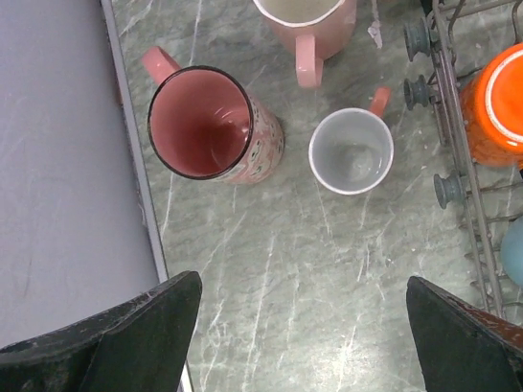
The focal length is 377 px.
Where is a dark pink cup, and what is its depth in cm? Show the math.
Pixel: (212, 128)
Endpoints: (151, 104), (281, 151)
Span in the image = √((281 − 151)² + (151 − 104)²) = 138 px
Actual span ≈ 12.8 cm
Depth = focal length × actual span ÷ span in the image = 377 × 12.8 ÷ 138 = 35.0 cm
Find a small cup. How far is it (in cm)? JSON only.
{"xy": [352, 152], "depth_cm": 37.8}
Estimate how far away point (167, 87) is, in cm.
29.1
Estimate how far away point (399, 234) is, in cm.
38.9
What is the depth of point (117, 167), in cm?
43.5
